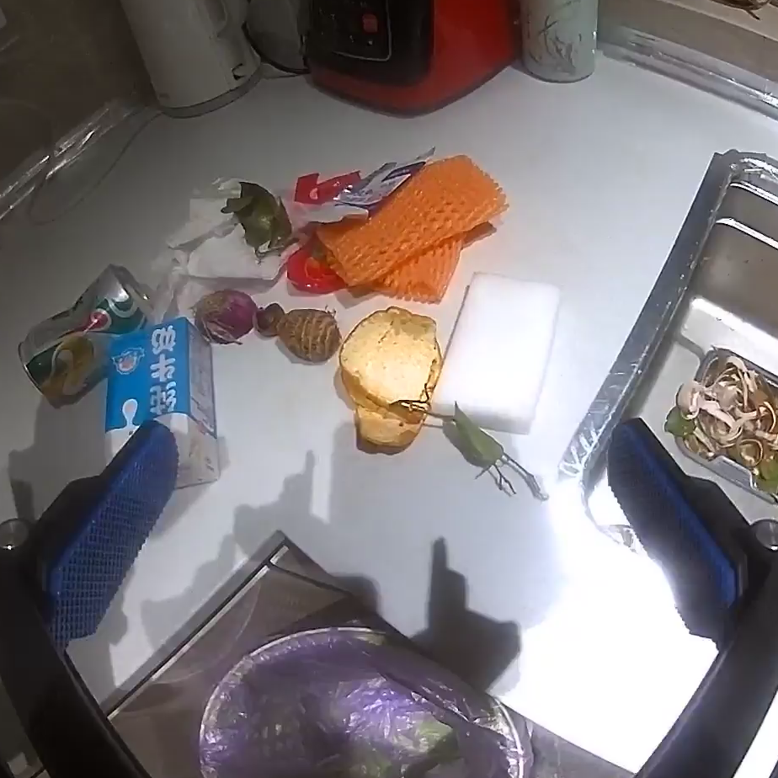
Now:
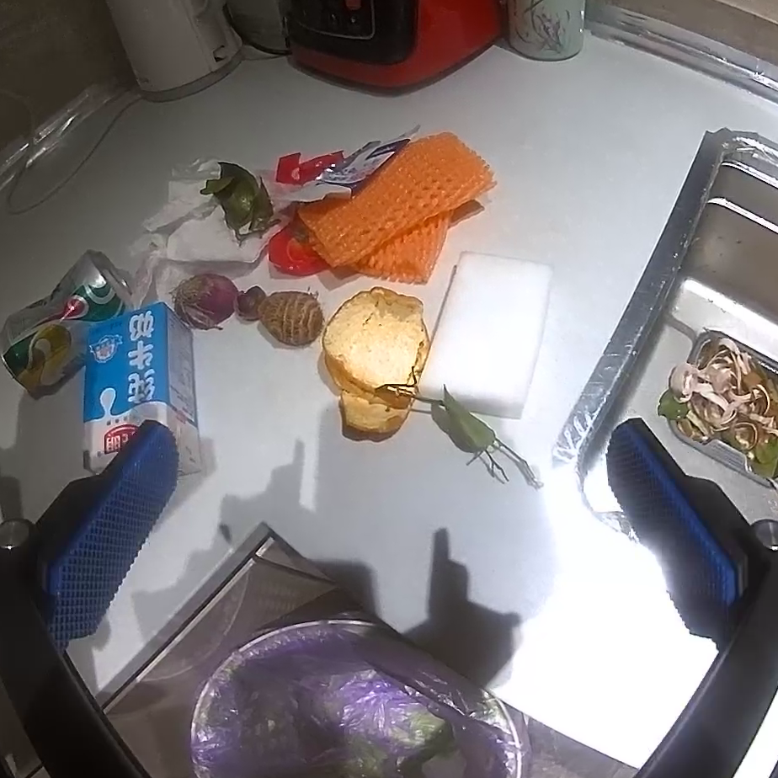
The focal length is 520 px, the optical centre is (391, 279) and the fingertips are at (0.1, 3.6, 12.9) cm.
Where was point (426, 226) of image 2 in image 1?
[440, 247]
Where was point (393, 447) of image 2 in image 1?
[405, 460]
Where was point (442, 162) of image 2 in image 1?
[456, 186]
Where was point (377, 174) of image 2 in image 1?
[393, 196]
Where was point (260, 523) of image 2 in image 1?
[276, 531]
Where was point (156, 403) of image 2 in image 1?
[177, 415]
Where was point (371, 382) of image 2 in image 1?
[386, 398]
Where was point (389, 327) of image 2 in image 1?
[404, 345]
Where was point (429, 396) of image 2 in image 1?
[441, 411]
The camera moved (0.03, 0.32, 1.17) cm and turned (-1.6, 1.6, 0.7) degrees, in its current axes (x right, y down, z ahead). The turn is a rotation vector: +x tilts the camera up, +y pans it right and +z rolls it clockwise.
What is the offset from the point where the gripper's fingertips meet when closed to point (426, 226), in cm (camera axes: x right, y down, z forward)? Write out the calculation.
In image 1: (440, 247)
Lens distortion: small
Corrected for the turn = (440, 247) rotated by (1.6, -1.6, -0.7) degrees = (425, 232)
Parallax in y = 232 - 226 = 6 px, too small to triangulate
Depth by eye ≈ 35.5 cm
Right of the camera = (x - centre x) · depth / focal length = (426 - 391) · 35.5 / 520 = 2.4 cm
Down from the camera = (y - centre y) · depth / focal length = (226 - 279) · 35.5 / 520 = -3.6 cm
From the fingertips = (right, down, depth) - fingertips = (2.4, -3.6, 35.5) - (0.1, 3.6, 12.9) = (2.3, -7.2, 22.6) cm
Is that point where the fingertips would close? no
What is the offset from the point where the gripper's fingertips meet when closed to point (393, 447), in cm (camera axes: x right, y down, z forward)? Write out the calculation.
In image 1: (405, 460)
Lens distortion: small
Corrected for the turn = (405, 460) rotated by (1.6, -1.6, -0.7) degrees = (393, 444)
Parallax in y = 444 - 447 = -3 px, too small to triangulate
Depth by eye ≈ 28.2 cm
Right of the camera ≈ 0.1 cm
Down from the camera ≈ 9.5 cm
From the fingertips = (right, down, depth) - fingertips = (0.1, 9.5, 28.2) - (0.1, 3.6, 12.9) = (0.0, 5.9, 15.3) cm
Is that point where the fingertips would close? no
